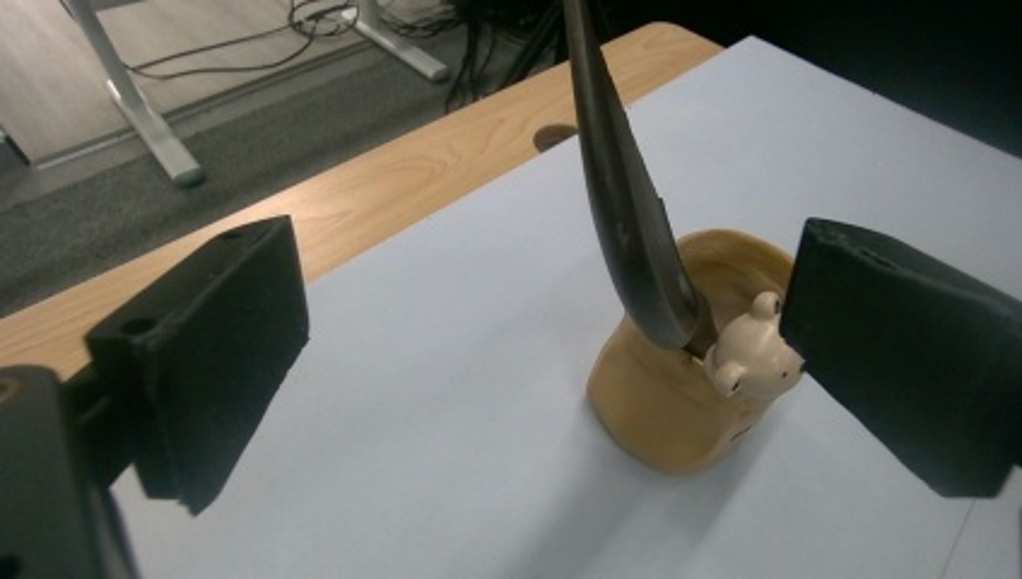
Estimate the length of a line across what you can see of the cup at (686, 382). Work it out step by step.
Physical span ≈ 10.8 cm
Opposite edges: (634, 457), (782, 248)
Apparent span = sqrt((782 - 634)^2 + (457 - 248)^2) = 256 px
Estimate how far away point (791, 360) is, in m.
0.158
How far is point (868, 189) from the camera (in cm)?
37.2
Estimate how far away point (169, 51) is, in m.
1.592
